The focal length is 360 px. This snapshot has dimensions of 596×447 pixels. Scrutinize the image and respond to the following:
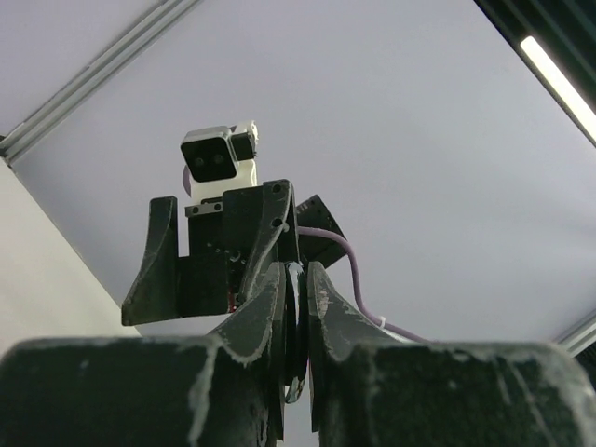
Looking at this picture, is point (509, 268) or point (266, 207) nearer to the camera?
point (266, 207)

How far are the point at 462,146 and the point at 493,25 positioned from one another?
254mm

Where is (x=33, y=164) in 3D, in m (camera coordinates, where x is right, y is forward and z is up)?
(-0.574, 0.764, 0.124)

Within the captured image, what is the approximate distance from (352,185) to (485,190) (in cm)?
27.0

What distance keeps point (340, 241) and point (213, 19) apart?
62.3 cm

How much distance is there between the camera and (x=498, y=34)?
0.729m

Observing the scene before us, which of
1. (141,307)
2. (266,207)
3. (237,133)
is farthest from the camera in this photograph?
(237,133)

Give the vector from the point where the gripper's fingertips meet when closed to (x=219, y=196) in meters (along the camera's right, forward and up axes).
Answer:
(-0.072, 0.171, 0.043)

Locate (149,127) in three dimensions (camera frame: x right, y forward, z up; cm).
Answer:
(-32.2, 75.5, 20.0)

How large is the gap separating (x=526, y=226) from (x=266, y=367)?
2.652 ft

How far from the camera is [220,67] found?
748 millimetres

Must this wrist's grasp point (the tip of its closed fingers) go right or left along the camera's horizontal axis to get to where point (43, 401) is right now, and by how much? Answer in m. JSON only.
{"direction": "left", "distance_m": 0.020}

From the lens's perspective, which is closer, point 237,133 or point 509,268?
point 237,133

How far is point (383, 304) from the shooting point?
0.742 metres

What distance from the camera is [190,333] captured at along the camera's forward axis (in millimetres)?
747

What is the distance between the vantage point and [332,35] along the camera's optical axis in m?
0.740

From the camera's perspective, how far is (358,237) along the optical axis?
0.742 meters

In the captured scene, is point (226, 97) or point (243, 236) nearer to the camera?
point (243, 236)

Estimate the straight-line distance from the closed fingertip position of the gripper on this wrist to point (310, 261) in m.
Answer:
0.224

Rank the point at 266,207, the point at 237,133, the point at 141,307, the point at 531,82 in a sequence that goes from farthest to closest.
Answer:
the point at 531,82
the point at 237,133
the point at 266,207
the point at 141,307

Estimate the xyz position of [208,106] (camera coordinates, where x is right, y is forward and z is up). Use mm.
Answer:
(-198, 750, 241)

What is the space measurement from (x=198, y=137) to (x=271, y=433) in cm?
26.7

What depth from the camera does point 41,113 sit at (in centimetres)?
74.2

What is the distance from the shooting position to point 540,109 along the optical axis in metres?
0.727

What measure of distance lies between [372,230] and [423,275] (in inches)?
5.40

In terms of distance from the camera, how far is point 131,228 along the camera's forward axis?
76.0 cm

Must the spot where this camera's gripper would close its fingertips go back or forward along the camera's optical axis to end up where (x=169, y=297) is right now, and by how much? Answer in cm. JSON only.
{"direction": "forward", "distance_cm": 12.0}
